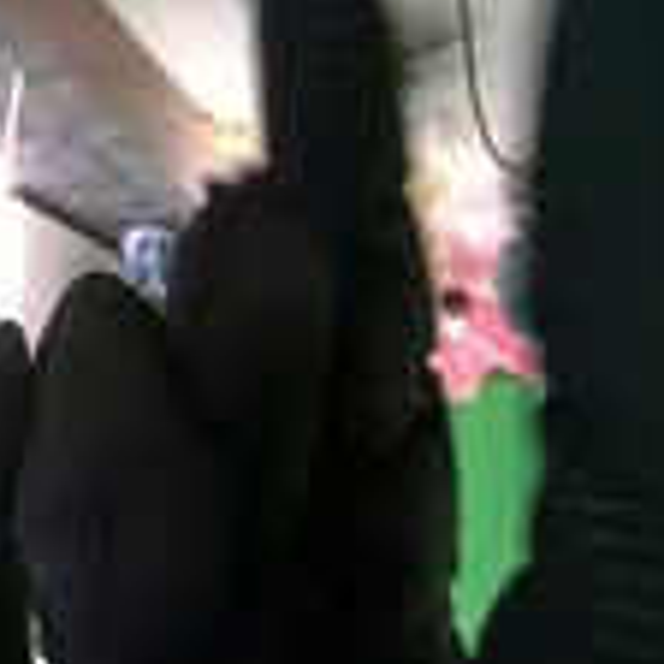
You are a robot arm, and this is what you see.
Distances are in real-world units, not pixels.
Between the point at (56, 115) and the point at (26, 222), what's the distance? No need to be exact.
0.8 m
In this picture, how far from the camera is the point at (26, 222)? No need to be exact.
2.9 m
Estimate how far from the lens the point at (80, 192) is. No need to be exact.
2.8 m
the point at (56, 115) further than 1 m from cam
yes
